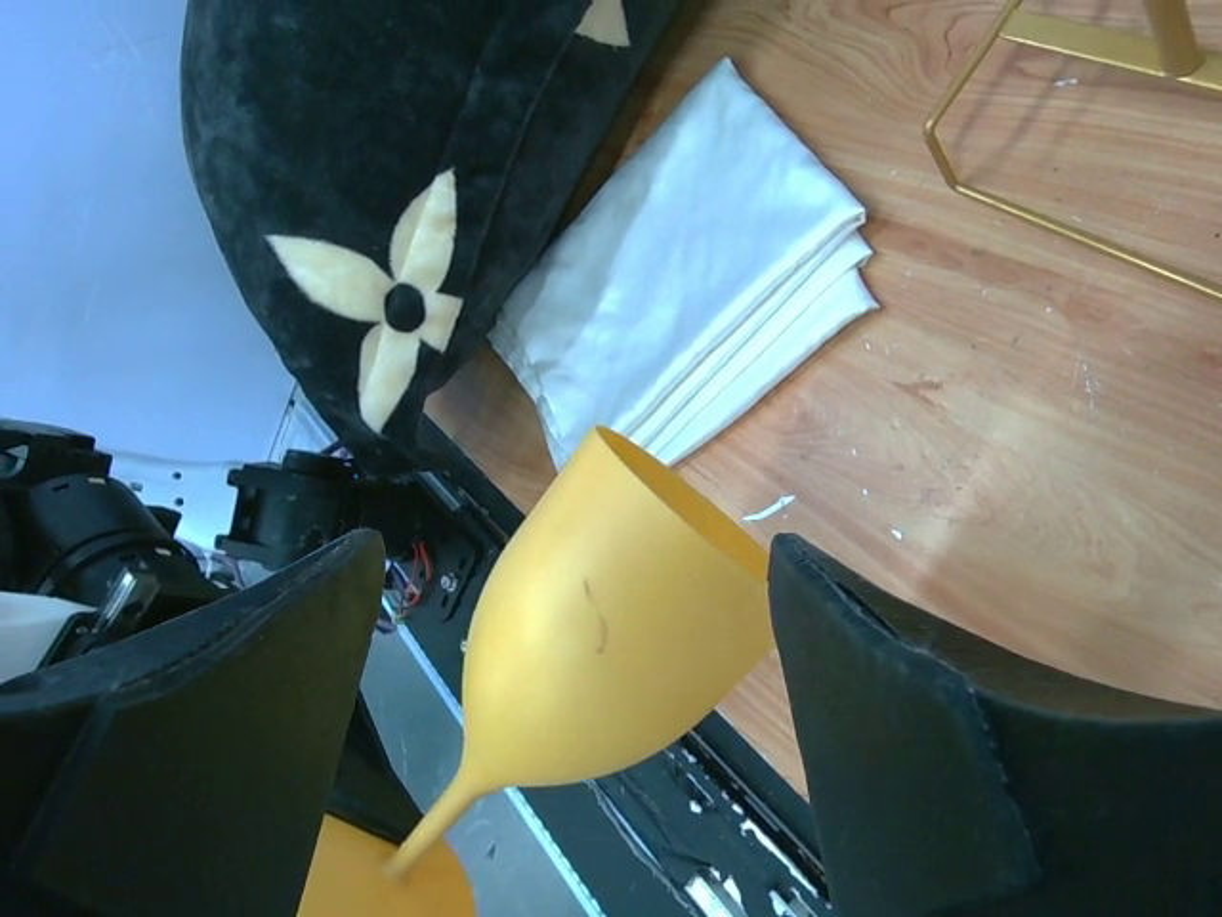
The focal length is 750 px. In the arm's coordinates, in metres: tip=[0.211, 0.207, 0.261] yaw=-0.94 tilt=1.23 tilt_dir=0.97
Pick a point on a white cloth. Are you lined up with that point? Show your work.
White cloth: pixel (707, 272)
Going straight down, the gripper lands at: (703, 565)
Offset right in the picture ~ -0.122 m
Offset up in the picture ~ 0.188 m
Picture right, in the arm's axes = (cos(yaw), sin(yaw)) = (cos(-0.94), sin(-0.94)) = (0.590, -0.808)
Picture up, in the arm's axes = (-sin(yaw), cos(yaw)) = (0.808, 0.590)
Move = offset right * picture right + offset up * picture up = -0.122 * (0.590, -0.808) + 0.188 * (0.808, 0.590) = (0.080, 0.209) m
Target = tip + move = (0.211, 0.207) + (0.080, 0.209) = (0.291, 0.416) m
Distance to move = sqrt(0.080**2 + 0.209**2) = 0.224 m
Lined up (within 0.02 m)? 0.224 >= 0.02, so no
